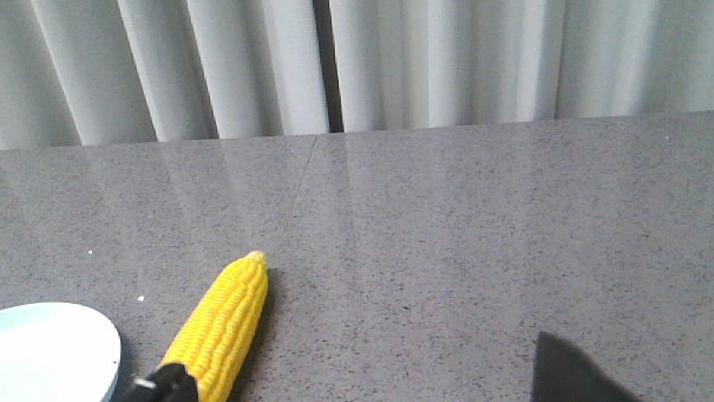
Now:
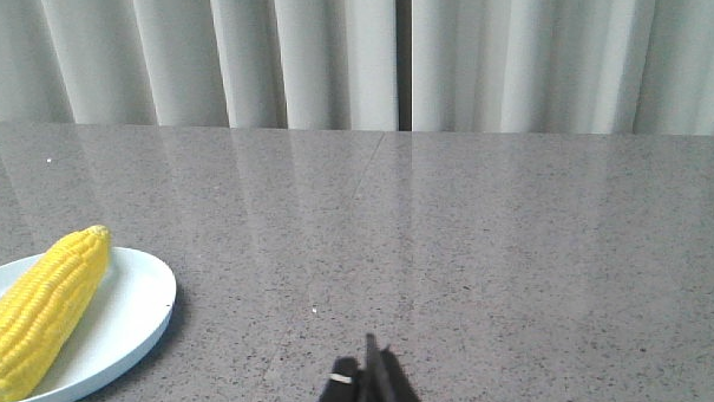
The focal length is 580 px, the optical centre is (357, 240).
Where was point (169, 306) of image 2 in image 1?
[116, 363]
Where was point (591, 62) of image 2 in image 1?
[510, 52]
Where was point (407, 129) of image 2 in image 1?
[339, 130]
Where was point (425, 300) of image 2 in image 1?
[368, 326]
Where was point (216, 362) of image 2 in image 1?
out of view
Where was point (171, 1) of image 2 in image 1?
[79, 18]
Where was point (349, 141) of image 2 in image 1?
[282, 149]
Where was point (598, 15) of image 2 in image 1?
[513, 7]
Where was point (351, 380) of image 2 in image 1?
on the gripper
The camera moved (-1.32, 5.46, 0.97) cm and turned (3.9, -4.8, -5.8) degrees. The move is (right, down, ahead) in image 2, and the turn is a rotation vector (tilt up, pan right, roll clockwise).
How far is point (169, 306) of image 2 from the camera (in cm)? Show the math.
Same point in image 1: (116, 363)
Lens distortion: small
Without the rotation = (116, 363) rotated by (-3.9, 4.8, 5.8) degrees = (155, 378)
Disparity in y = 378 - 306 = 72 px
Pixels from centre = 378 - 240 = 138 px
Depth = (focal length * move down - pixels from centre * move ahead) / disparity = (580 * 5.46 - 138 * 0.97) / 72 = (3166.8 - 133.86) / 72 = 3032.94 / 72 = 42.1 cm
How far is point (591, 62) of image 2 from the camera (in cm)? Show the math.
Same point in image 1: (510, 52)
Lens distortion: small
Without the rotation = (510, 52) rotated by (-3.9, 4.8, 5.8) degrees = (576, 109)
Disparity in y = 109 - 62 = 47 px
Pixels from centre = 109 - 240 = -131 px
Depth = (focal length * move down - pixels from centre * move ahead) / disparity = (580 * 5.46 - (-131) * 0.97) / 47 = (3166.8 - (-127.07)) / 47 = 3293.87 / 47 = 70.1 cm
